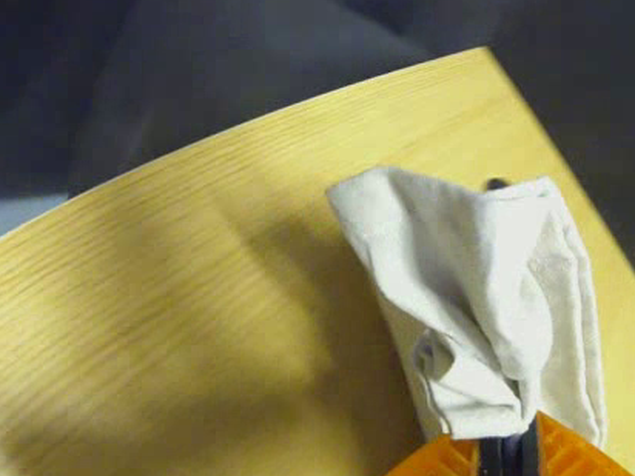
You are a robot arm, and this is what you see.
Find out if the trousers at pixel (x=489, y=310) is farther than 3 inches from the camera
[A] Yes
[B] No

A

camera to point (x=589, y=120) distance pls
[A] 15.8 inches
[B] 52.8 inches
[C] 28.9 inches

A

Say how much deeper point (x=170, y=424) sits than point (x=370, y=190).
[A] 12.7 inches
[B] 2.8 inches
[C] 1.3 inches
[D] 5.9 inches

C

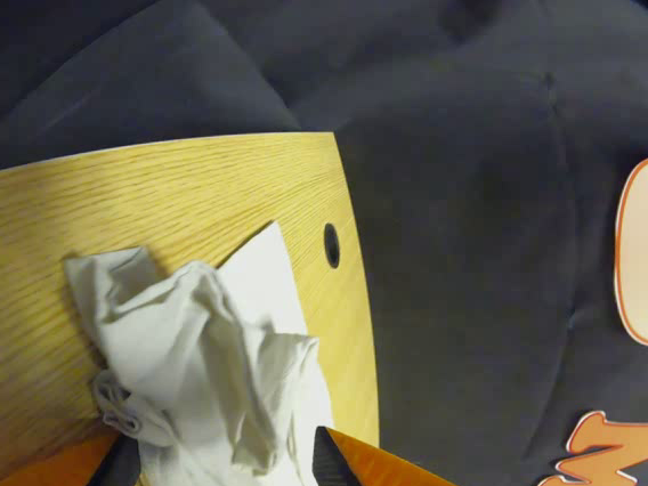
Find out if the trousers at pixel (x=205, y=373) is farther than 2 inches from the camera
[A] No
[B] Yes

B

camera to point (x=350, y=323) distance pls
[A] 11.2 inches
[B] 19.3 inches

B

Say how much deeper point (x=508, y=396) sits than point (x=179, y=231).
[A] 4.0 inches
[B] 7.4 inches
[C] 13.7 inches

C

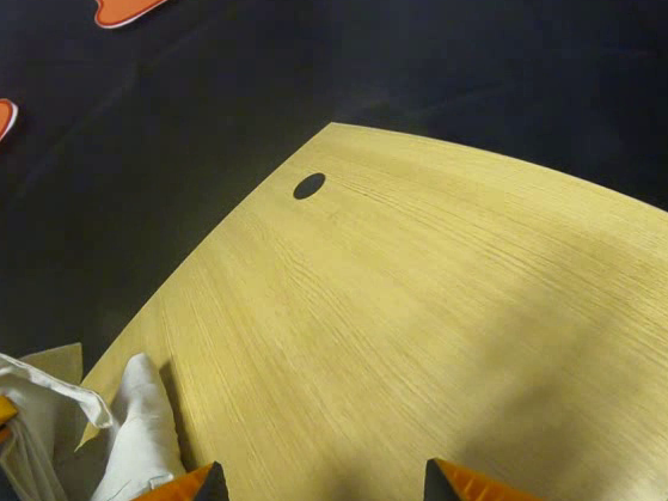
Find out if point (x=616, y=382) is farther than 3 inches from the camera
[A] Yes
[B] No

A

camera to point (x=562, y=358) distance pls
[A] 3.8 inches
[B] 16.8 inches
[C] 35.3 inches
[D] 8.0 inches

D

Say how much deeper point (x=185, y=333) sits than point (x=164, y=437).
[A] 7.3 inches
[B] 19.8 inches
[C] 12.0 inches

A

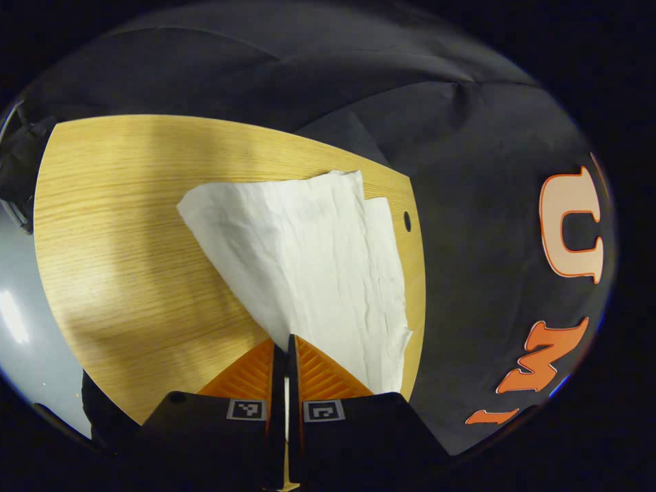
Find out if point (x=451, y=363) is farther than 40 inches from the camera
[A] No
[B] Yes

A

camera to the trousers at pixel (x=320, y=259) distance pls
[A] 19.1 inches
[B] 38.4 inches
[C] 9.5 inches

C

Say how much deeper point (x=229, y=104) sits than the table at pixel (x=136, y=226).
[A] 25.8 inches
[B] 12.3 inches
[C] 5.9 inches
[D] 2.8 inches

B

